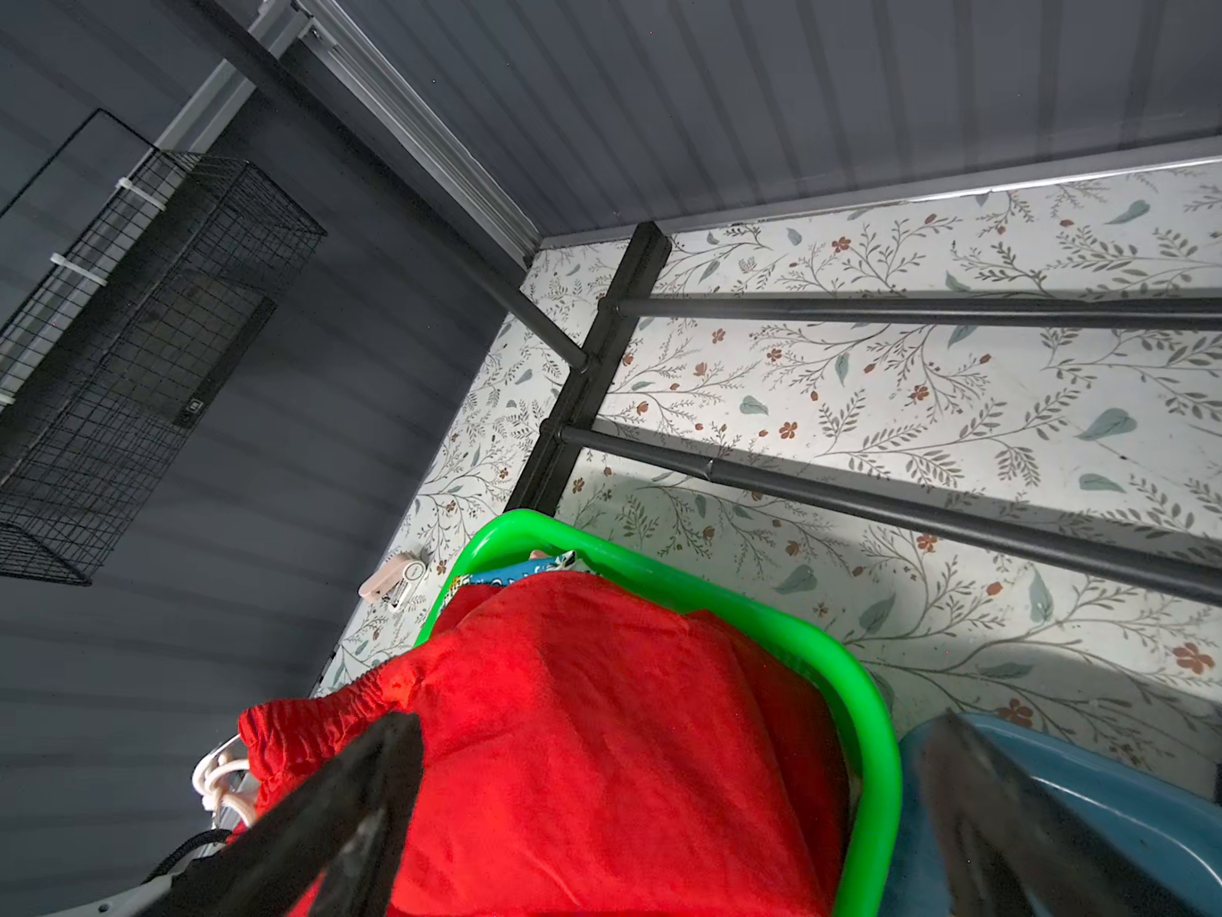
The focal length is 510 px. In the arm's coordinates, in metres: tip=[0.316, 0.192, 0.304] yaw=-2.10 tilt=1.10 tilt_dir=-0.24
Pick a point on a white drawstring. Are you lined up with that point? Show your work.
White drawstring: at (218, 766)
Where the gripper would land if it went straight down: (881, 780)
Gap right in the picture: about -0.300 m
Gap up in the picture: about 0.002 m
Picture right, in the arm's axes = (cos(yaw), sin(yaw)) = (cos(-2.10), sin(-2.10)) = (-0.505, -0.863)
Picture up, in the arm's axes = (-sin(yaw), cos(yaw)) = (0.863, -0.505)
Move = gap right * picture right + gap up * picture up = -0.300 * (-0.505, -0.863) + 0.002 * (0.863, -0.505) = (0.153, 0.258) m
Target = tip + move = (0.316, 0.192) + (0.153, 0.258) = (0.469, 0.450) m
Length of the move = sqrt(0.153^2 + 0.258^2) = 0.300 m
Lined up (within 0.02 m)? 0.300 >= 0.02, so no
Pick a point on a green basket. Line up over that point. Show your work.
Green basket: at (518, 533)
Where the gripper would land if it went straight down: (881, 780)
Gap right in the picture: about -0.265 m
Gap up in the picture: about 0.170 m
Picture right, in the arm's axes = (cos(yaw), sin(yaw)) = (cos(-2.10), sin(-2.10)) = (-0.505, -0.863)
Picture up, in the arm's axes = (-sin(yaw), cos(yaw)) = (0.863, -0.505)
Move = gap right * picture right + gap up * picture up = -0.265 * (-0.505, -0.863) + 0.170 * (0.863, -0.505) = (0.281, 0.143) m
Target = tip + move = (0.316, 0.192) + (0.281, 0.143) = (0.597, 0.335) m
Length of the move = sqrt(0.281^2 + 0.143^2) = 0.315 m
Lined up before the move (within 0.02 m)? 0.315 >= 0.02, so no
